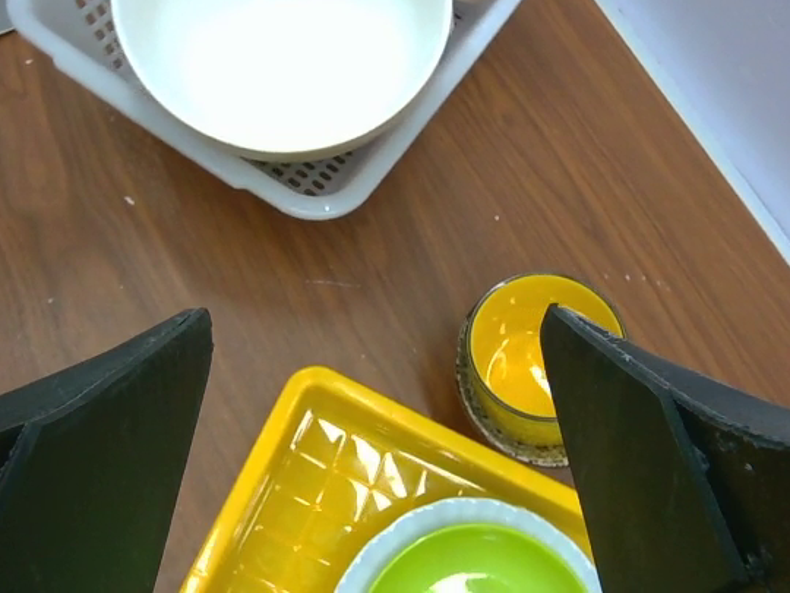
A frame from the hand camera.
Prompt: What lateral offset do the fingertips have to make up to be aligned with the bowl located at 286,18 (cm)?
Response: About 6.0 cm left, I think.

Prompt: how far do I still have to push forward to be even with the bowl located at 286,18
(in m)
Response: Close to 0.272 m.

